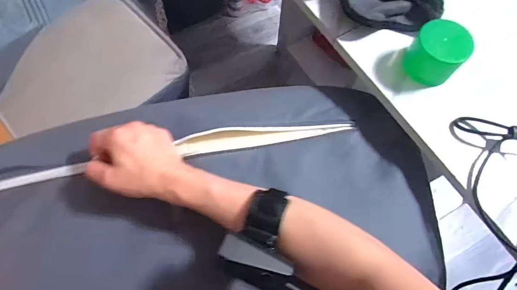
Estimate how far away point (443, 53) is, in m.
0.378
